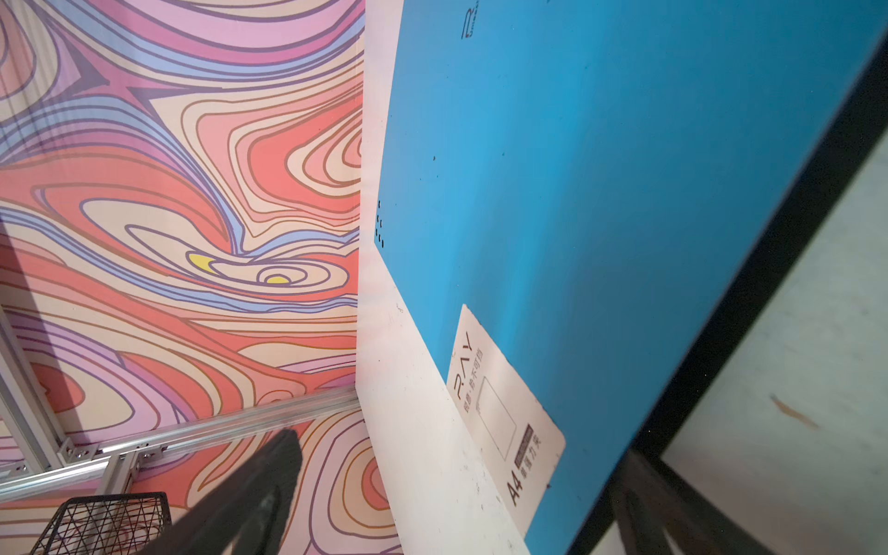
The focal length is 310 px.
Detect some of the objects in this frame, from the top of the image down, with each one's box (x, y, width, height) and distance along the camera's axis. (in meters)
1. aluminum profile frame: [0, 386, 360, 117], 0.490 m
2. aluminum profile frame: [95, 451, 47, 44], 0.482 m

